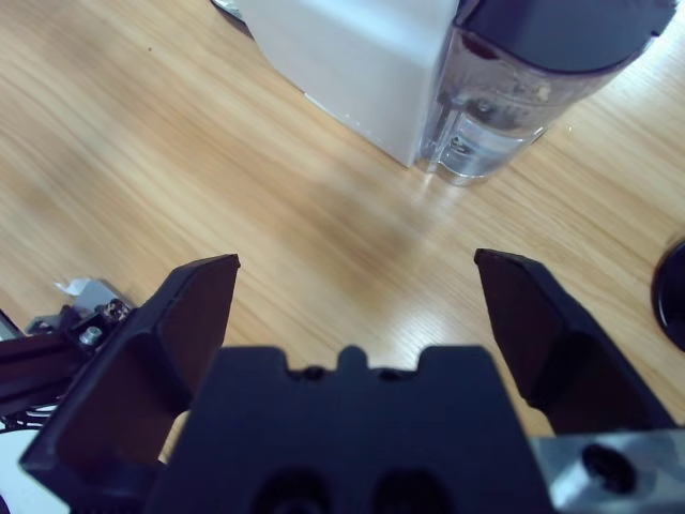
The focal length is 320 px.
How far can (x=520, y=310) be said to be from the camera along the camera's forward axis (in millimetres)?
92

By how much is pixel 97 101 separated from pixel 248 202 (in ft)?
0.665

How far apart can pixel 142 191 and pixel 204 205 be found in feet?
0.226

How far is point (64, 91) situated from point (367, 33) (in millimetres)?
370

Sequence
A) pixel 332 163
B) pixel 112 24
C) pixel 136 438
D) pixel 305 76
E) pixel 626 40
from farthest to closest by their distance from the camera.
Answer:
1. pixel 112 24
2. pixel 332 163
3. pixel 305 76
4. pixel 626 40
5. pixel 136 438

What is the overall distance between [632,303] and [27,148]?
629mm

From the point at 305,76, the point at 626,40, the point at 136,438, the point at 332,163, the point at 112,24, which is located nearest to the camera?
the point at 136,438

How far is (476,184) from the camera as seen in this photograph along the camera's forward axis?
0.285m

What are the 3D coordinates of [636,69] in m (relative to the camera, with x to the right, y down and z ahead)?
(0.258, -0.184, 0.277)

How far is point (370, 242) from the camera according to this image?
29.9 cm

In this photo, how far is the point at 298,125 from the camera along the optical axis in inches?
12.09

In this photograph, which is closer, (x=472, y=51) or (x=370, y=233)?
(x=472, y=51)

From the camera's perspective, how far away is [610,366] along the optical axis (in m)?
0.065

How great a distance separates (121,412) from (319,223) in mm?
251

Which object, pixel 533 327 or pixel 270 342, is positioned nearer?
pixel 533 327

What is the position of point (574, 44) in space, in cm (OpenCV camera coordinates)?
(8.9, -9.1, 12.3)

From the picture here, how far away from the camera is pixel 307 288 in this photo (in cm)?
30.4

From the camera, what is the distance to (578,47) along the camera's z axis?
123 millimetres

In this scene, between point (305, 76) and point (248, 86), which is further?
point (248, 86)

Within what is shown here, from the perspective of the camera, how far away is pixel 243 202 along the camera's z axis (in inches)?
12.26

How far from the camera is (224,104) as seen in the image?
0.315 metres

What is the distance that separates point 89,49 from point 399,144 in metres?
0.358

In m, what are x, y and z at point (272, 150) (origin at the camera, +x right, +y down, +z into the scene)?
(-0.077, -0.119, 0.309)
